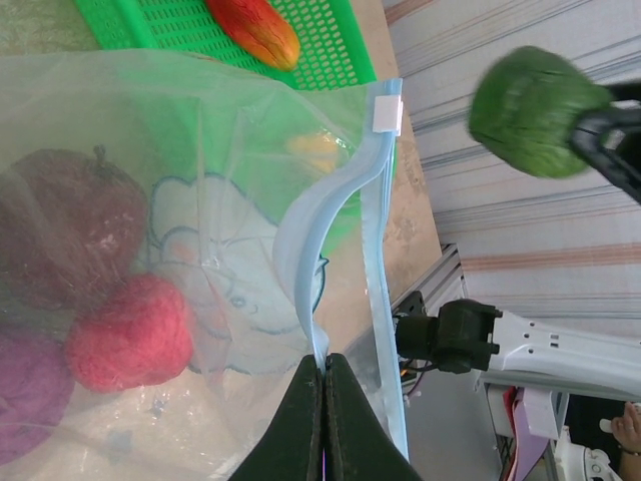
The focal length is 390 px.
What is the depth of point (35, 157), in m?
0.25
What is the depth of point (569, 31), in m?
0.60
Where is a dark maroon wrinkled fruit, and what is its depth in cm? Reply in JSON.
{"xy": [72, 210], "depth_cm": 25.1}
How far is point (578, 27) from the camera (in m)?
0.60
